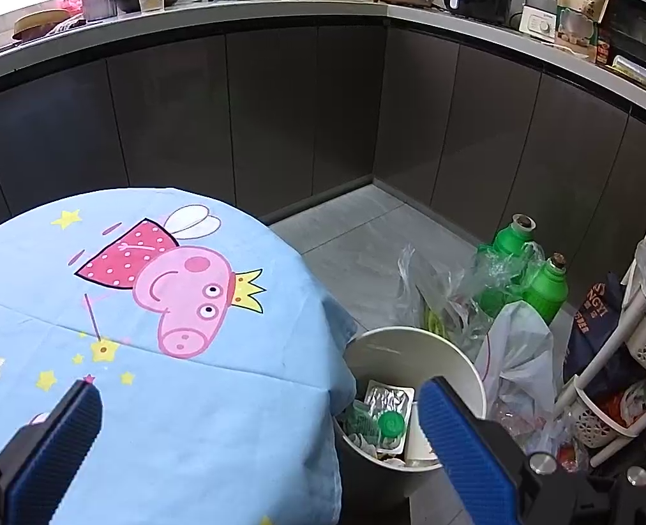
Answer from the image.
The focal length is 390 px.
Operator: Is pixel 124,124 less than 2 metres from the camera? True or false?
Robot: true
Operator: which one is more distant pixel 135,239 or pixel 204,317
Robot: pixel 135,239
Operator: distance camera pixel 471,314
Robot: around 0.981 metres
Operator: Now find how far pixel 424,342 is from pixel 204,317.
Robot: around 0.287 metres
